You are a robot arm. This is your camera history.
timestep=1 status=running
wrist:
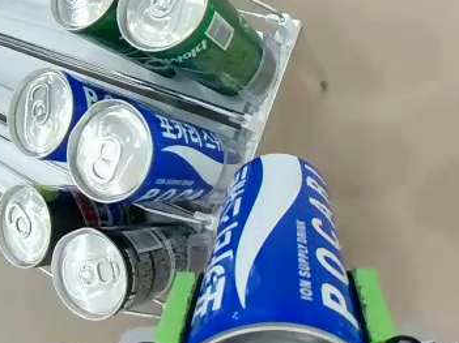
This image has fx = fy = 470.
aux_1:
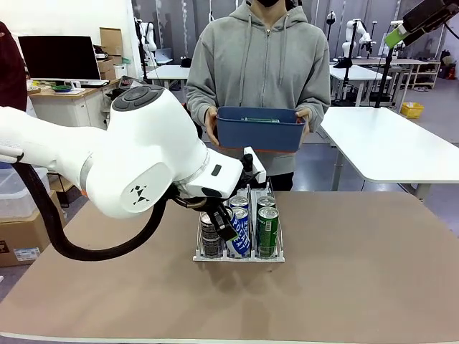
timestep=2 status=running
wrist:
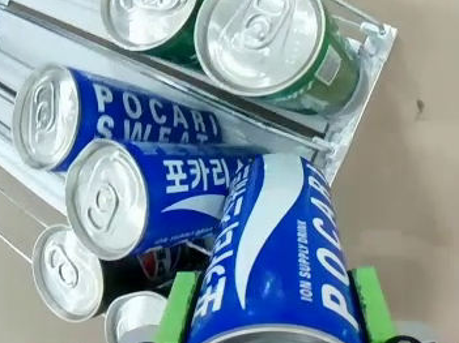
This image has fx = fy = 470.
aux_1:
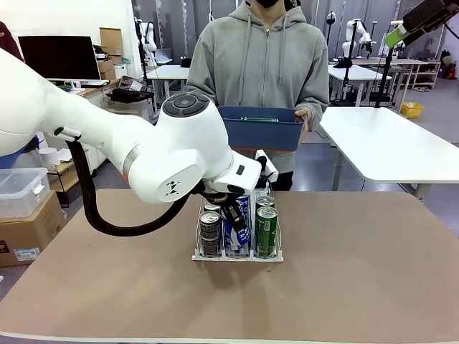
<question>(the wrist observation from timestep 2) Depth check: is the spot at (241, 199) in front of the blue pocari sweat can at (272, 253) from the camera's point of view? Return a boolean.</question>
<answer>False</answer>
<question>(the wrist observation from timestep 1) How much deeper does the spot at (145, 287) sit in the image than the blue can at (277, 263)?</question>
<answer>141 millimeters</answer>
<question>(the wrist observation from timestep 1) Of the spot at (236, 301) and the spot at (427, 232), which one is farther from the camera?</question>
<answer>The spot at (427, 232)</answer>
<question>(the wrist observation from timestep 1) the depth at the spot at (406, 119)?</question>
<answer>321 millimeters</answer>
